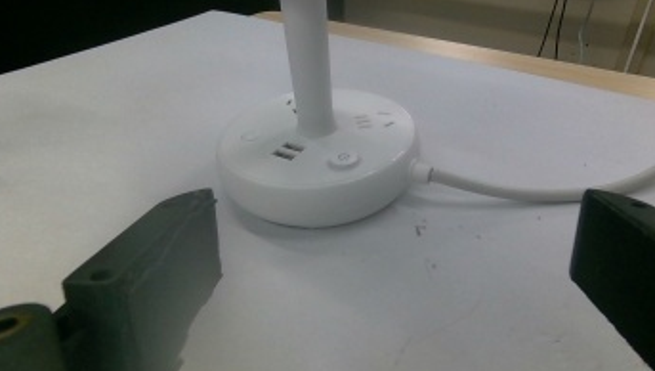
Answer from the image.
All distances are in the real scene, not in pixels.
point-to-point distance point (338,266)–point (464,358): 0.07 metres
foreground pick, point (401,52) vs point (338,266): point (338,266)
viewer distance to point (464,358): 0.15 metres
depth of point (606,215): 0.08 metres
